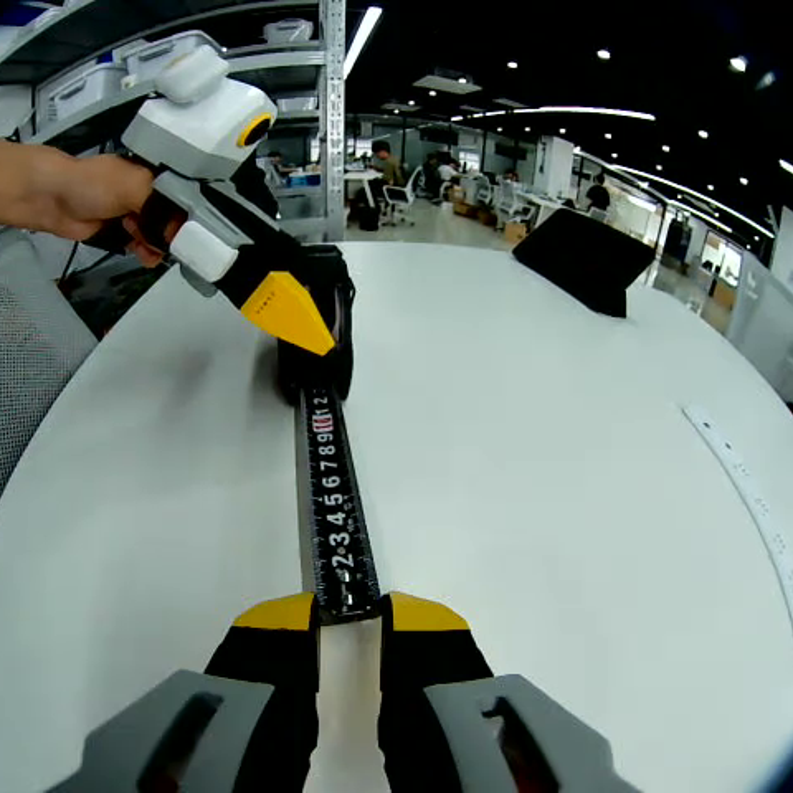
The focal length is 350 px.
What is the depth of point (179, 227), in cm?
14.5
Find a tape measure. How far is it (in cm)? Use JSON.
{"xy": [341, 554], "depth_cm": 12.1}
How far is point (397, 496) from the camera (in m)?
0.166
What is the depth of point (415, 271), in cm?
42.5
